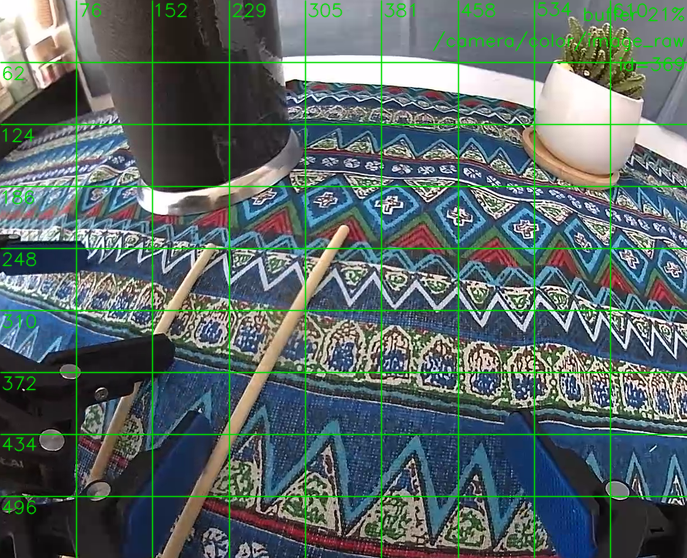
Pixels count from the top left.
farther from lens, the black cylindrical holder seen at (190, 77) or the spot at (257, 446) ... The black cylindrical holder seen at (190, 77).
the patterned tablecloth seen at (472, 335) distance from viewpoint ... 132 mm.
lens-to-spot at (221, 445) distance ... 108 mm.
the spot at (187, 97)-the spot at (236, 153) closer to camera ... The spot at (187, 97).
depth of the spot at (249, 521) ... 90 mm.
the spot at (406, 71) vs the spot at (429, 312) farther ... The spot at (406, 71).
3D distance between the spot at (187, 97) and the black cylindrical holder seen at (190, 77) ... 11 mm.
